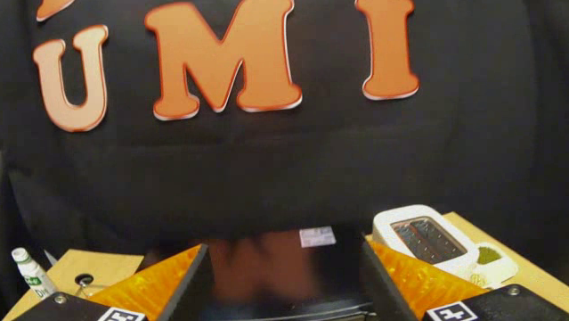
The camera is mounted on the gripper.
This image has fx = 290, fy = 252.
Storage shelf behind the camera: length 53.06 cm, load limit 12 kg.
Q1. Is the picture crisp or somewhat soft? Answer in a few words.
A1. Somewhat soft and low-resolution.

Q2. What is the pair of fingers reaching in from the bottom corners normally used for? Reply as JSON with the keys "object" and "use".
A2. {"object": "gripper fingers", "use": "grasping and holding objects"}

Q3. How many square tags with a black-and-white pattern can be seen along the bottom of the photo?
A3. There are two patterned square tags.

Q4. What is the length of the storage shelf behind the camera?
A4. The storage shelf is 53.06 cm long.

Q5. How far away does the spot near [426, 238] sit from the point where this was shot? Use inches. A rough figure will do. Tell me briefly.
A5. That's 15 in.

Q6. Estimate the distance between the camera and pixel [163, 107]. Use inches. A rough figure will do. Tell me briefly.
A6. Around 24 in.

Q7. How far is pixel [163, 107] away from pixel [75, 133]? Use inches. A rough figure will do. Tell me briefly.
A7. Close to 12 in.

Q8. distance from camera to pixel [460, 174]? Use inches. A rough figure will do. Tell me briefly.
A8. Estimated at 28 in.

